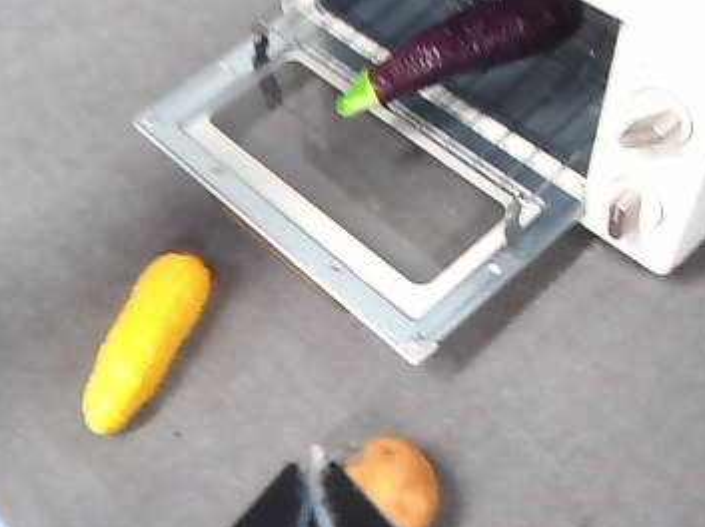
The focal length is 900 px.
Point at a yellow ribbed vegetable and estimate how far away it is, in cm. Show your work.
Location: (164, 308)
Endpoints: (94, 432), (192, 255)
Size in pixels = √((192 - 94)² + (432 - 255)²) = 202 px
Real size ≈ 13.3 cm
Depth = focal length · real size / size in pixels = 900 · 13.3 / 202 = 59.3 cm
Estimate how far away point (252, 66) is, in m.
0.69
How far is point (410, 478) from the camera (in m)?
0.50
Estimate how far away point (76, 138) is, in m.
0.72
